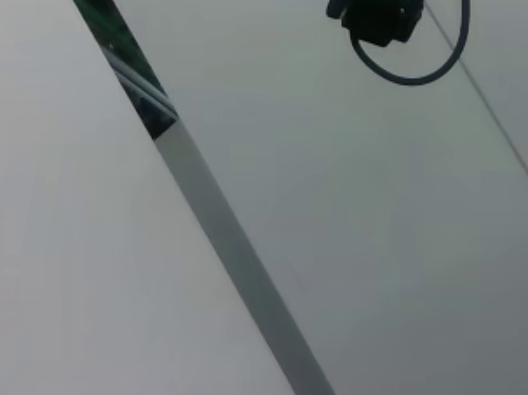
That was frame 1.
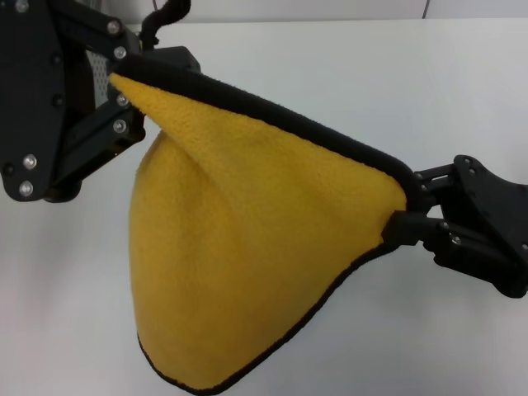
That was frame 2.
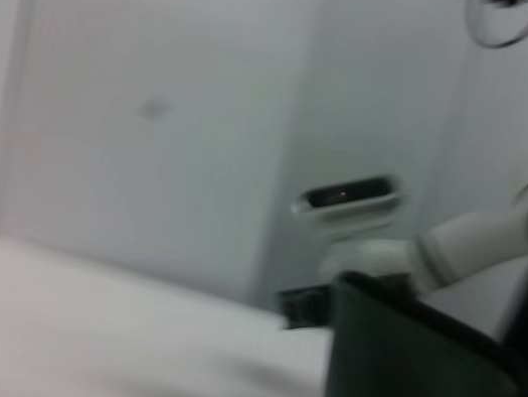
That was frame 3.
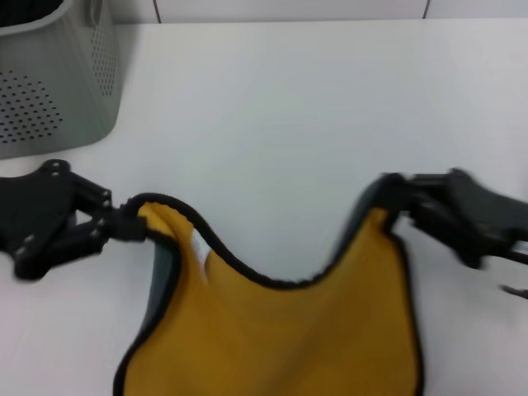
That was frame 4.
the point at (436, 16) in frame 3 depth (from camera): 1.131 m
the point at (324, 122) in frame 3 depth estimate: 1.146 m
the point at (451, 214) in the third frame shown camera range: 1.193 m
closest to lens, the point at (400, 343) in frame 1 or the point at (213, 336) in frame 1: The point at (213, 336) in frame 1
